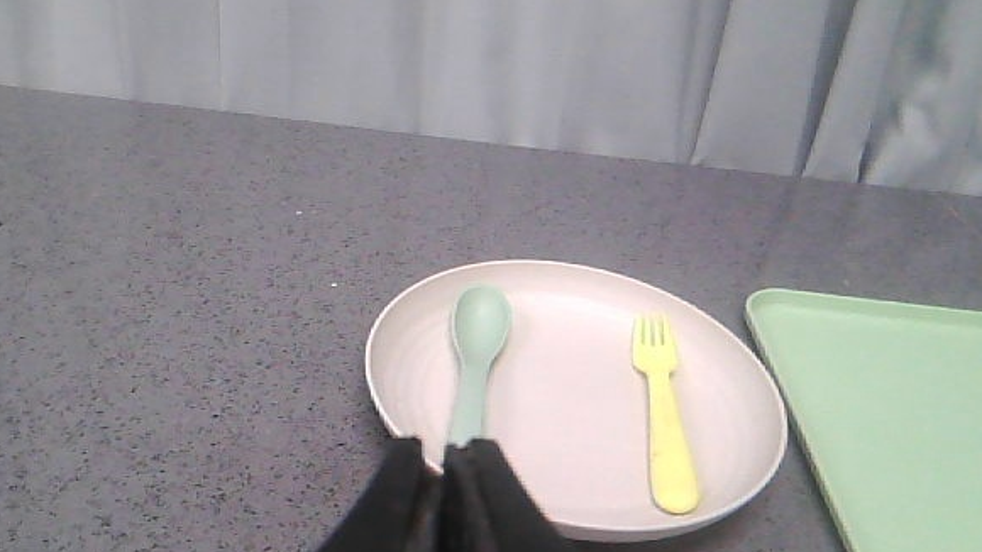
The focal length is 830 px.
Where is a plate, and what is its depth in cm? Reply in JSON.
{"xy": [564, 391], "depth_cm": 47.2}
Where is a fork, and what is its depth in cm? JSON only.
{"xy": [674, 485], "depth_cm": 40.5}
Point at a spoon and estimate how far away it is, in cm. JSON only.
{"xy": [481, 312], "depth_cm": 49.7}
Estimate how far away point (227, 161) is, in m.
0.684
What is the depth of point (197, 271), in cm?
54.3
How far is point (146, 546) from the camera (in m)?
0.360
